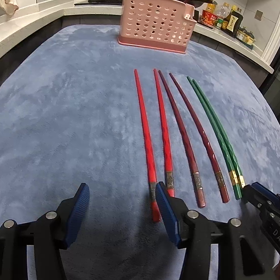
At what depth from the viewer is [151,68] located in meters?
0.27

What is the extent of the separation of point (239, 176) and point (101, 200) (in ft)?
0.60

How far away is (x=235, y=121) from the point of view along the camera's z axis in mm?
245

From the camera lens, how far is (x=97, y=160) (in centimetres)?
15.4

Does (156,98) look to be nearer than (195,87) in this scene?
Yes

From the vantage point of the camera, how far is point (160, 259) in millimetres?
111

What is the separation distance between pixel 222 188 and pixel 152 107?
14.4 cm

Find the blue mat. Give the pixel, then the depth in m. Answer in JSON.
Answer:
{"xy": [46, 132], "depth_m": 0.157}

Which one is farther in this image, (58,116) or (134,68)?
(134,68)

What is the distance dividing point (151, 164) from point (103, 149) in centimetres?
5.4

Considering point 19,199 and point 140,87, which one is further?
point 140,87

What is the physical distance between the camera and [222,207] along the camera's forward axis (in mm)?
151

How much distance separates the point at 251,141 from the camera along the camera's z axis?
227 mm

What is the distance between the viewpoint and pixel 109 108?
0.643 ft

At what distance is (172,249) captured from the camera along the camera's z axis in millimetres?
118

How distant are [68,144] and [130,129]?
75mm

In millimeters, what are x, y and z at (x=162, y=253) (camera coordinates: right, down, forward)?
(26, 107, 115)

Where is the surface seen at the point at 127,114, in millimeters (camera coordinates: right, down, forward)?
(-16, -32, 195)
